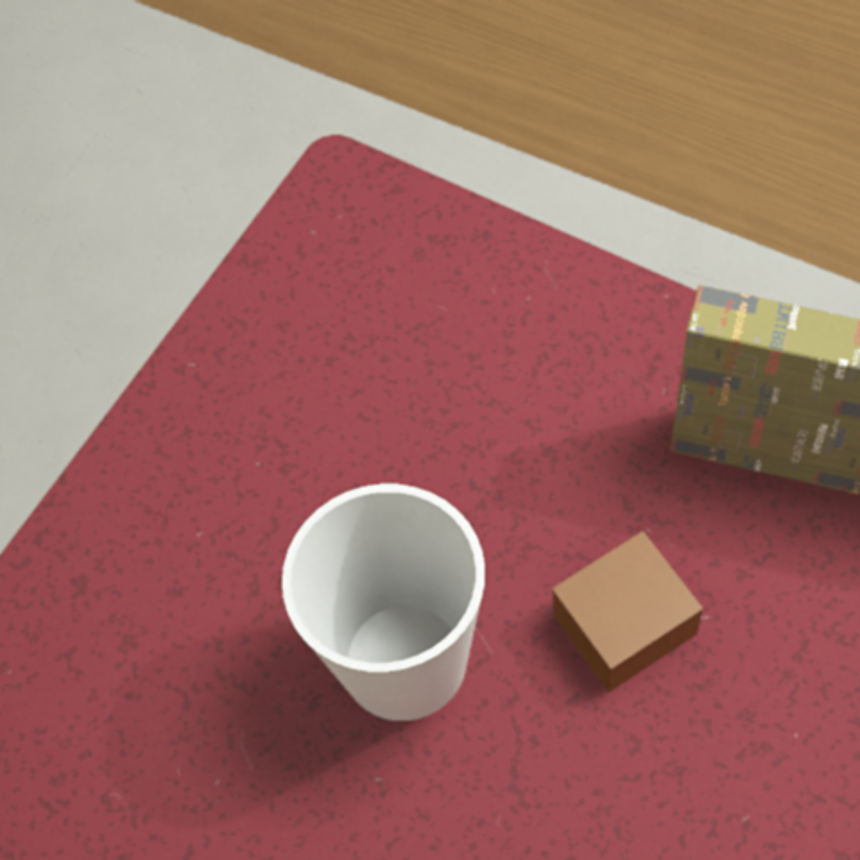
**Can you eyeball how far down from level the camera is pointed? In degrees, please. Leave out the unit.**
62

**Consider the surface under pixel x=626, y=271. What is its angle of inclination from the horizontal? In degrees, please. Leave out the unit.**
0

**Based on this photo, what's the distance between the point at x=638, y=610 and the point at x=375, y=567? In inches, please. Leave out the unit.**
4.6

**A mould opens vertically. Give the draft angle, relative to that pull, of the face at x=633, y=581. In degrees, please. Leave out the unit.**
90

